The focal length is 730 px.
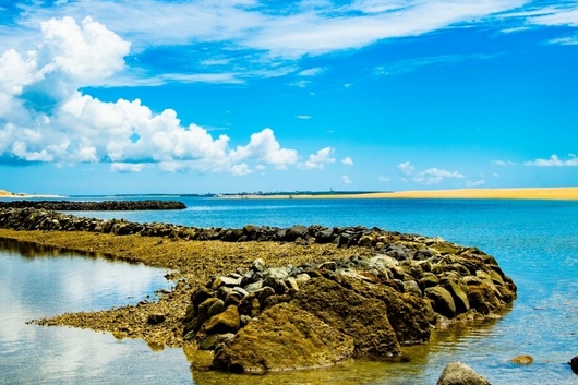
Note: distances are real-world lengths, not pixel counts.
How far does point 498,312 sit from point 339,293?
6.58 meters

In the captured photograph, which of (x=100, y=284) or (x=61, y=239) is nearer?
(x=100, y=284)

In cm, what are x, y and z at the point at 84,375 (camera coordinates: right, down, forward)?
(-359, 321, 1288)

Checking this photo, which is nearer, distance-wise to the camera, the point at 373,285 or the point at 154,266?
the point at 373,285

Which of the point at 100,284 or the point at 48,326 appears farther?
the point at 100,284

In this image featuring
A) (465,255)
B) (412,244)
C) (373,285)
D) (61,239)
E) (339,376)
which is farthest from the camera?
(61,239)

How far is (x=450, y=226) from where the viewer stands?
6629 centimetres

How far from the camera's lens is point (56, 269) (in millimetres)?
30583

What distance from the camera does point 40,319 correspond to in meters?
18.4

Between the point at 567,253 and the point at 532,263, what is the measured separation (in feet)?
18.0

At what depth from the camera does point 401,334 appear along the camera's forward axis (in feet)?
53.5

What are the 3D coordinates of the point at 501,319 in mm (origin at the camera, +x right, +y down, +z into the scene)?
(5461, 3262, 19340)

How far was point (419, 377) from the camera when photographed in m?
13.1

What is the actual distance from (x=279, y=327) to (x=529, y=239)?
36519mm

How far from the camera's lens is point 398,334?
639 inches

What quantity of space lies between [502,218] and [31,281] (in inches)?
2353

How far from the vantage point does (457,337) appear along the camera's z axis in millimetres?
16974

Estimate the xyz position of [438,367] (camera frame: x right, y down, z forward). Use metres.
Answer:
(2.79, 3.26, 13.98)

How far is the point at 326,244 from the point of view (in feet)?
119

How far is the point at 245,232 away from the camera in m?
40.0

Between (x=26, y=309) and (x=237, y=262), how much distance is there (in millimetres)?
10320

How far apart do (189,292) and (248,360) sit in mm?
8991

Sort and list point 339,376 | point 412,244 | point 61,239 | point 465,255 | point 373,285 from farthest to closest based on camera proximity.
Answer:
point 61,239
point 412,244
point 465,255
point 373,285
point 339,376
